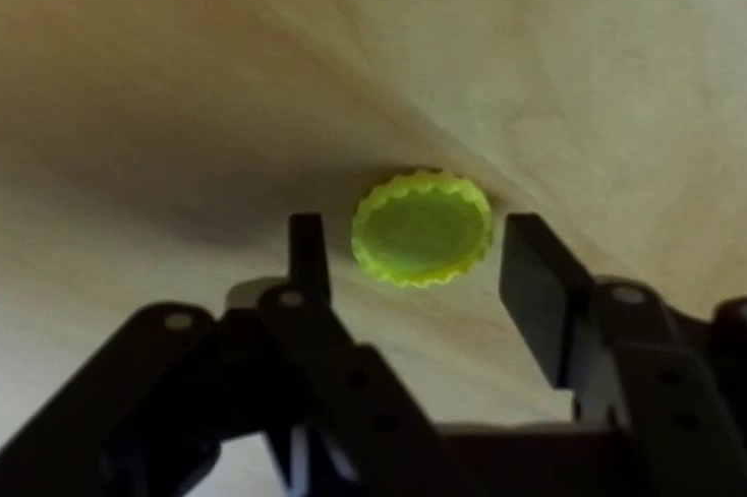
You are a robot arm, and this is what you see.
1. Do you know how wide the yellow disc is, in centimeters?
3.2 cm
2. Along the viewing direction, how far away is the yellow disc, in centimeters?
16.6 cm
